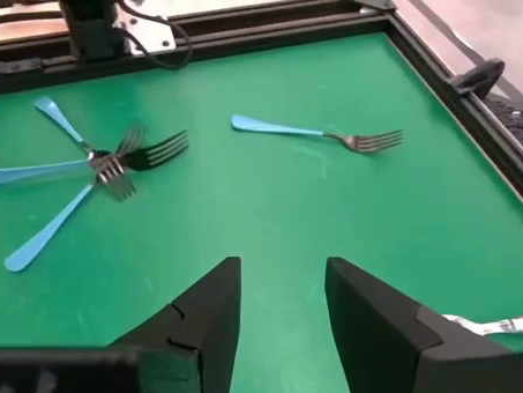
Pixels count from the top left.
<question>What's the lateral misalignment of the blue handle seen at x=24, y=254 relative to the jaws?
a. 19.6 centimetres right
b. 19.6 centimetres left</question>
<answer>b.</answer>
<question>By how much should the gripper move forward to bring its tips level with the blue handle seen at x=24, y=254?
a. 9.0 centimetres
b. 17.9 centimetres</question>
<answer>b.</answer>
<question>Please find the distance between the fork seen at x=360, y=143 and the gripper's fingertips.
a. 14.3 centimetres
b. 31.1 centimetres</question>
<answer>b.</answer>
